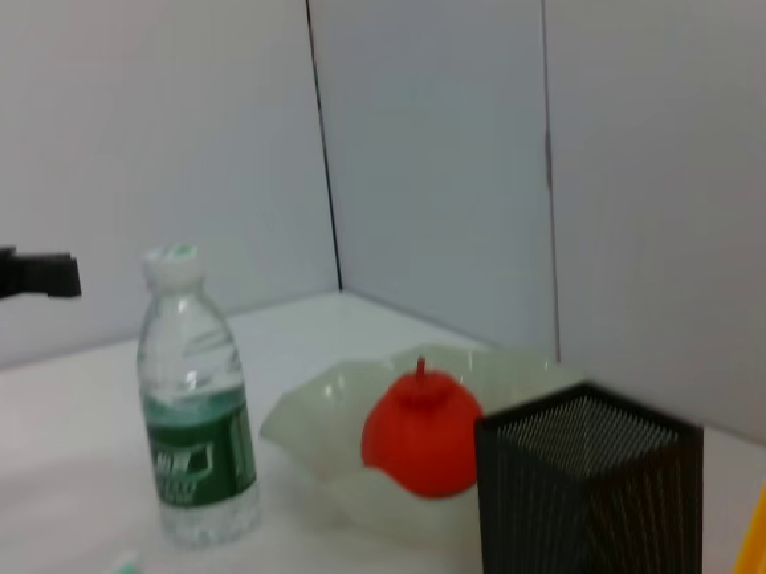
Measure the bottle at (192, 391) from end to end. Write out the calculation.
Physical size: about 17.8 cm
Edge pixels: (173, 245), (213, 544)
Size in pixels = sqrt((213 - 173)^2 + (544 - 245)^2) = 302 px
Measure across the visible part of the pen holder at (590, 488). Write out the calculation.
Physical size: about 9.5 cm
Edge pixels: (479, 479), (701, 479)
Size in pixels = 701 - 479 = 222 px
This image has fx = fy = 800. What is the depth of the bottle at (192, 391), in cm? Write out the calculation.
Depth = focal length * physical size / size in pixels = 800 * 17.8 / 302 = 47.2 cm
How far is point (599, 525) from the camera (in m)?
0.32
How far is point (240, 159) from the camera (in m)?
0.94
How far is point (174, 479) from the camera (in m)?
0.47
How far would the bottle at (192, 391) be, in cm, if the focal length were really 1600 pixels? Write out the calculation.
Depth = focal length * physical size / size in pixels = 1600 * 17.8 / 302 = 94.3 cm
